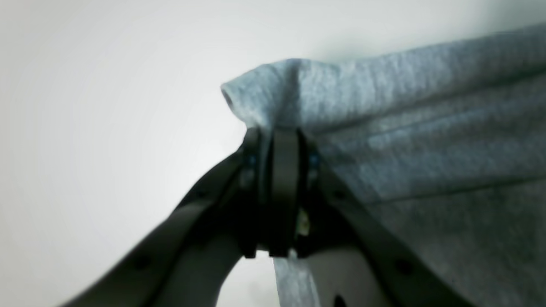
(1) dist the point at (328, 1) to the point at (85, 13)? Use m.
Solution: A string stretched from the point at (328, 1) to the point at (85, 13) would measure 0.179 m.
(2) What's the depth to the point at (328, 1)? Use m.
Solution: In camera coordinates, the point at (328, 1) has a depth of 0.192 m.
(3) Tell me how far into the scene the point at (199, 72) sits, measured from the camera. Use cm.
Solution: Relative to the camera, the point at (199, 72) sits at a depth of 21.6 cm.
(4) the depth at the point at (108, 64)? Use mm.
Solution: Looking through the camera, the point at (108, 64) is about 232 mm away.
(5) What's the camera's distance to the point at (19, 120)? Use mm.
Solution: From the lens, the point at (19, 120) is about 255 mm away.
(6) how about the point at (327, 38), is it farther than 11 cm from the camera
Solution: Yes.
